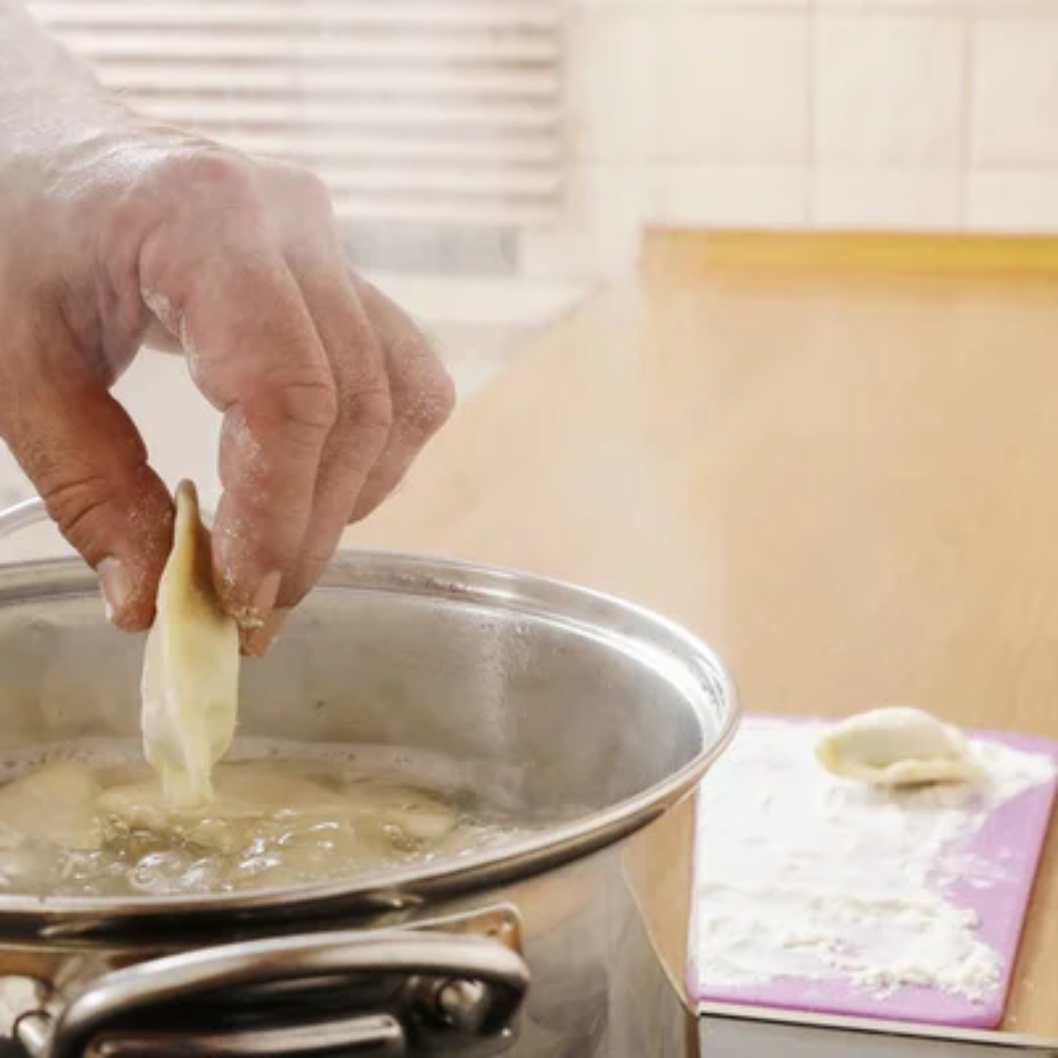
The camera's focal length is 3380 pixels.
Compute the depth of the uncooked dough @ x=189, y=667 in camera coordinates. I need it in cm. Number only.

74.7

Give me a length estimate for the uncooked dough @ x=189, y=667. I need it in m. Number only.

0.072

